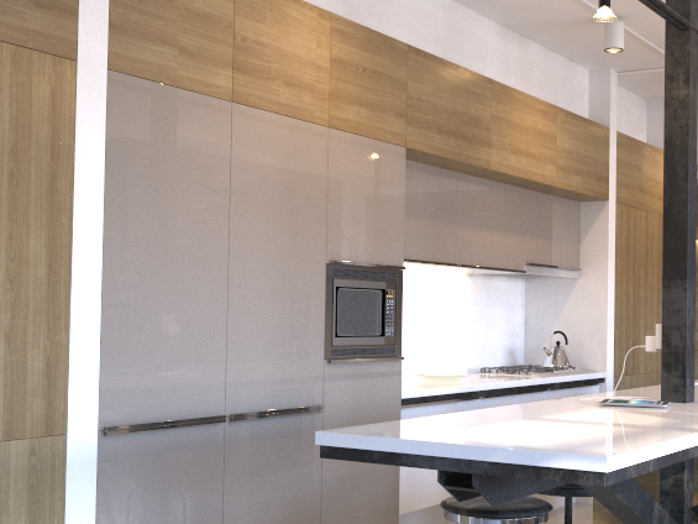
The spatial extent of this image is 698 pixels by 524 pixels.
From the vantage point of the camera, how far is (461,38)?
5.81 m

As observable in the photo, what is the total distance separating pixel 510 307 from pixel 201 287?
3.68 meters

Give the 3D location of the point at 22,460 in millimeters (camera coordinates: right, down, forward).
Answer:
(-961, 587, 3297)

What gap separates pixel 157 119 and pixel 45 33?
0.51 metres

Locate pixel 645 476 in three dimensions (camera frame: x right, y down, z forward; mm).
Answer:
(1183, 856, 4293)

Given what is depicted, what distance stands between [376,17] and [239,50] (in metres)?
1.21

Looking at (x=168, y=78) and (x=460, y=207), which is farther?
(x=460, y=207)

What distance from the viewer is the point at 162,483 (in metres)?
3.76

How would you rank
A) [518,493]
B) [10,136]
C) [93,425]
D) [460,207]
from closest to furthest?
[518,493]
[10,136]
[93,425]
[460,207]

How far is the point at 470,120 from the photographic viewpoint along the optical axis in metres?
5.56

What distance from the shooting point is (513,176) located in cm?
599

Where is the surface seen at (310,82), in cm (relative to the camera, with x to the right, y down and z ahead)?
(-15, -73, 447)

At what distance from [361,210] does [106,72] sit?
1486mm

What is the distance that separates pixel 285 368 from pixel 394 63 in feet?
5.08

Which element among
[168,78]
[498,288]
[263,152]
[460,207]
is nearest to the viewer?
[168,78]

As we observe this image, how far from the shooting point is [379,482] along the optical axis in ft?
15.9

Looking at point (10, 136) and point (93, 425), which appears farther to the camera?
point (93, 425)

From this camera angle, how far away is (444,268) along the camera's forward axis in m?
6.05

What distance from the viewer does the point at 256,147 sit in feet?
13.7

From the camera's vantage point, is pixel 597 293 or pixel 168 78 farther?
pixel 597 293

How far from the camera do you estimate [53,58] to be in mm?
3413

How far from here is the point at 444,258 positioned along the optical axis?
18.8 feet

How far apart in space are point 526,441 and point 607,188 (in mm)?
4640
